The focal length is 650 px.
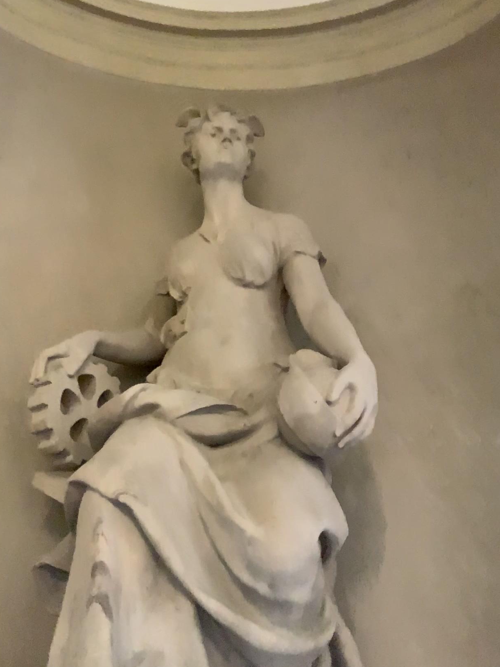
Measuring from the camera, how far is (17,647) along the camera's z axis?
2996 millimetres

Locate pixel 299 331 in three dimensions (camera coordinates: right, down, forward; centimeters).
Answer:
(25, -1, 330)

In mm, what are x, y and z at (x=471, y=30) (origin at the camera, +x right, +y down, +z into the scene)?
(1247, -1705, 3629)

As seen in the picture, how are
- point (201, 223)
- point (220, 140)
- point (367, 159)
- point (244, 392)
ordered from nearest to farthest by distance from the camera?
point (244, 392), point (220, 140), point (201, 223), point (367, 159)

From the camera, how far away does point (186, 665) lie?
6.72 ft

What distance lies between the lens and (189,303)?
120 inches

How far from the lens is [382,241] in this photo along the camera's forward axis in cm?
360

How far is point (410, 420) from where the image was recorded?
3256 millimetres

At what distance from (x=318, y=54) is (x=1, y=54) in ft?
6.28

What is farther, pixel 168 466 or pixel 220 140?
pixel 220 140

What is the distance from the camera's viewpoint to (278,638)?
2.14m

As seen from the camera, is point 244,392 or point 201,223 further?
point 201,223

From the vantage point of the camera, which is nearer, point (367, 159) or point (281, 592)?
point (281, 592)

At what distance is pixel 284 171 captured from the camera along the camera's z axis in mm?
3959

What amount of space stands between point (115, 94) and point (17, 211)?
105 centimetres

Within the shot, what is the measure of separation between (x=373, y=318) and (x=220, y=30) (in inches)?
87.1

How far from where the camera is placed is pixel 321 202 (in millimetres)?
3812

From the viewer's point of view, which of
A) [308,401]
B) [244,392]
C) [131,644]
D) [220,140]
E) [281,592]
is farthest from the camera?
[220,140]

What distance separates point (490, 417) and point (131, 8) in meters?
3.26

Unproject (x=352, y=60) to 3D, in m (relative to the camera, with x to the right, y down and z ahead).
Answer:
(0.64, -1.71, 4.05)

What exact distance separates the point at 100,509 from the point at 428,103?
292 centimetres

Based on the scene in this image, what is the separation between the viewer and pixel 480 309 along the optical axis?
3.19 m

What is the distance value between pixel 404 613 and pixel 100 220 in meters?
2.59
